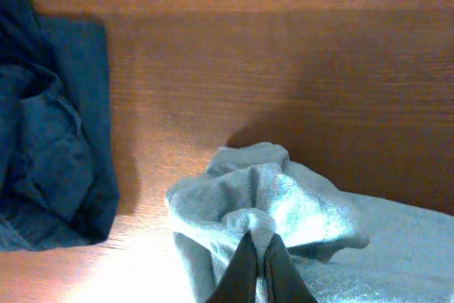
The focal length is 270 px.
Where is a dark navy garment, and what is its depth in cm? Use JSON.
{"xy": [55, 181], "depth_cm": 26.1}
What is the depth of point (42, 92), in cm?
23.4
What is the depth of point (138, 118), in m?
0.298
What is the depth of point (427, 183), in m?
0.265
